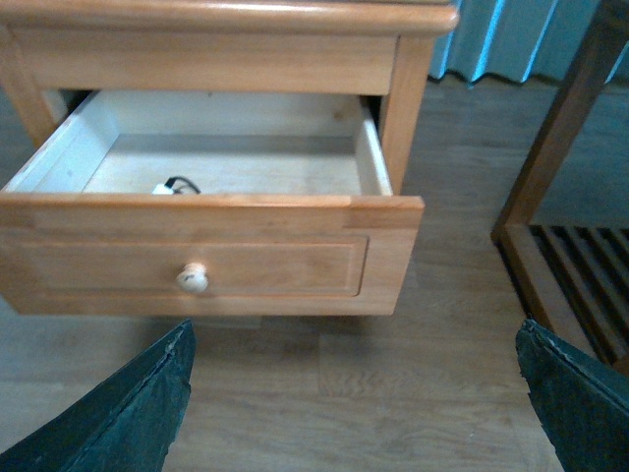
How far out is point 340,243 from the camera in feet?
1.041

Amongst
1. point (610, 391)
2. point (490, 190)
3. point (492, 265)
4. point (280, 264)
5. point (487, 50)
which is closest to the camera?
point (610, 391)

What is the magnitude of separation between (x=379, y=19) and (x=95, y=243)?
31.7 cm

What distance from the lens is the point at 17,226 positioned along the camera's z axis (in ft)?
0.974

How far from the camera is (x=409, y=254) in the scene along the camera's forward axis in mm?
329

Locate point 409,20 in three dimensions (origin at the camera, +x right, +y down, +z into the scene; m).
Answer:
(0.087, -0.205, 0.360)

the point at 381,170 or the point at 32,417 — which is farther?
the point at 32,417

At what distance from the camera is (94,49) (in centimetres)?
38.1

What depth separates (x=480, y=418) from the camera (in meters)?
0.578

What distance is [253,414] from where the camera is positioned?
0.573 metres

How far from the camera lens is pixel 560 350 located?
0.274 feet

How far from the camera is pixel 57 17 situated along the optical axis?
1.157 feet

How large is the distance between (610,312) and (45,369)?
3.070ft

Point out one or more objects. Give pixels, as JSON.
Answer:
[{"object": "charger", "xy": [168, 188]}]

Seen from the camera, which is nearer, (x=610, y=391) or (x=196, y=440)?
(x=610, y=391)

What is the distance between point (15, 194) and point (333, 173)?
1.076 ft

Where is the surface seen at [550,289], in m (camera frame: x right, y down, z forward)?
(0.410, 0.085, 0.676)

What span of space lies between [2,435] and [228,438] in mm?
317
